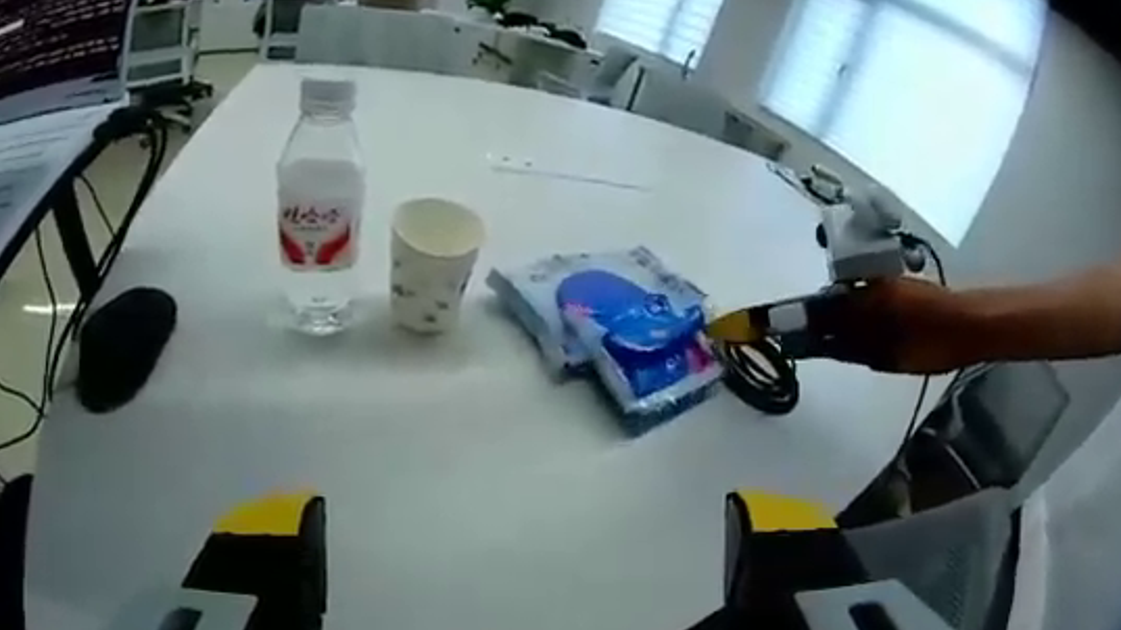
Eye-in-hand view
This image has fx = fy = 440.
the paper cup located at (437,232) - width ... 5.2 centimeters.
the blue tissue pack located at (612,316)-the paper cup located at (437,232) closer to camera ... The paper cup.
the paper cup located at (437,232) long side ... 9.7 centimeters.
